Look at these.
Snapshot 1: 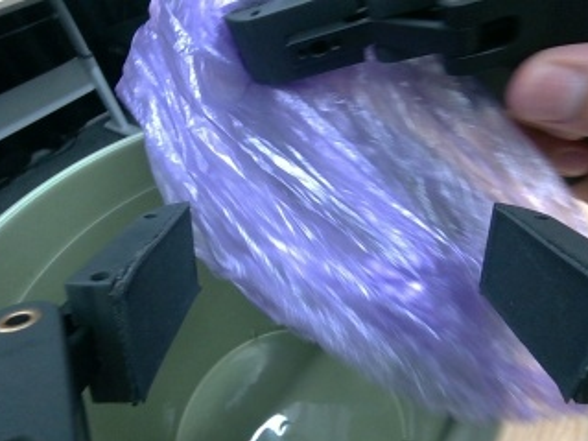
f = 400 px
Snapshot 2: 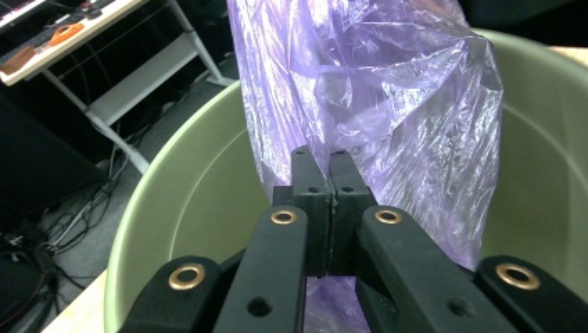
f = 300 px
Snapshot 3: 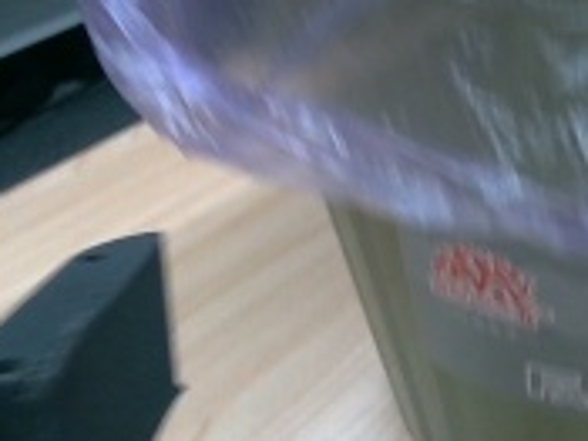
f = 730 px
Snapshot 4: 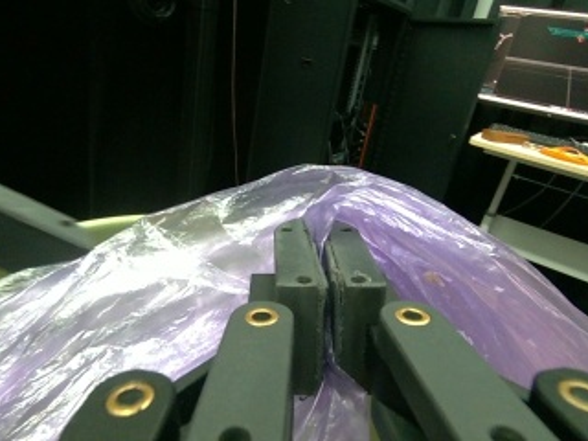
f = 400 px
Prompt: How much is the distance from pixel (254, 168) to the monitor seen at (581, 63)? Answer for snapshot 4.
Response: 127.8 cm

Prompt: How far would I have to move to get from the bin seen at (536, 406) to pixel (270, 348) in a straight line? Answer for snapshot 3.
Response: 14.9 cm

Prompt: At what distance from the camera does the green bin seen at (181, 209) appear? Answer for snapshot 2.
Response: 18.3 cm

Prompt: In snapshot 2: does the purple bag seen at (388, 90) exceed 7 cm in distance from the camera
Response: yes

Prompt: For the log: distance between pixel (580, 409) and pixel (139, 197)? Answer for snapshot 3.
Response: 30.4 cm

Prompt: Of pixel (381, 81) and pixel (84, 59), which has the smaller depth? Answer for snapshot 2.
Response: pixel (381, 81)

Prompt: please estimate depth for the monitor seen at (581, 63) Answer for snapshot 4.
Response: 148.5 cm

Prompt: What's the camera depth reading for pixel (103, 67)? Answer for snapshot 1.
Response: 187.0 cm

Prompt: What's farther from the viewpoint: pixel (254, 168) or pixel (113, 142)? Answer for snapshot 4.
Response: pixel (254, 168)

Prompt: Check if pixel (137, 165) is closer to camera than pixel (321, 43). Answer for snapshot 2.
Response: no

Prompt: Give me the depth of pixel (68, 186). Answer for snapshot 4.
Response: 131.3 cm

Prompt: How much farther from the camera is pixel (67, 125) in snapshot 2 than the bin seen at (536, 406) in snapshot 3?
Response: 141.6 cm

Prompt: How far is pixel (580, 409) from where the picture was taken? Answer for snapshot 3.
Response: 15.6 cm

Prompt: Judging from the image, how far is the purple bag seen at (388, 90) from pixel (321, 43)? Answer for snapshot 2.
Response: 3.0 cm

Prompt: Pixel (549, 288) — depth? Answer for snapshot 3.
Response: 13.7 cm

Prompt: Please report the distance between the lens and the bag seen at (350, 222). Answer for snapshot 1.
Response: 13.5 cm

